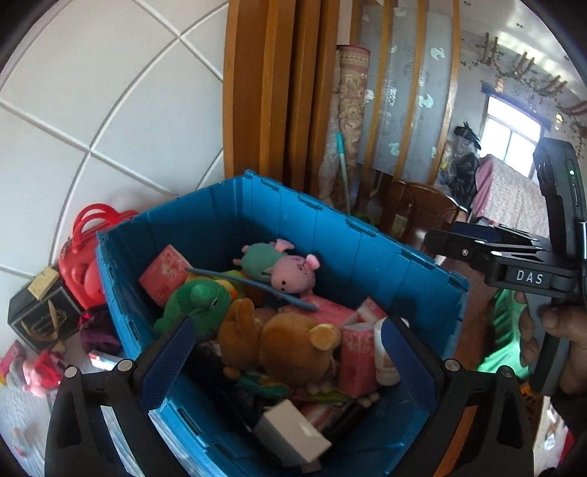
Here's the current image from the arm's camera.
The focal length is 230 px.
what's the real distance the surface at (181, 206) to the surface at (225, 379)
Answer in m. ~0.370m
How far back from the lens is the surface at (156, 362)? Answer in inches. ~2.8in
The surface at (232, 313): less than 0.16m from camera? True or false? false
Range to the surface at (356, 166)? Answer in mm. ~1348mm
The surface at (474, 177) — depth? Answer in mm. ~2317mm
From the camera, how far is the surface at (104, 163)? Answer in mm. ~447mm
